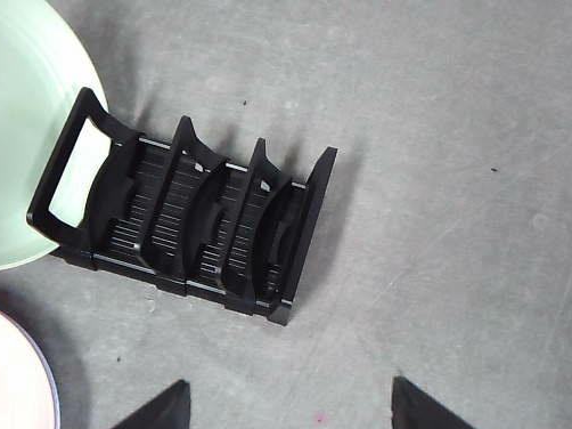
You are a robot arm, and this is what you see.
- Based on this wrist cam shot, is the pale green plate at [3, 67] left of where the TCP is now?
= yes
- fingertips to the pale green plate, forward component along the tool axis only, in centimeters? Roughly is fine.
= 29
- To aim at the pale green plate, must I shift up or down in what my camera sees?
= up
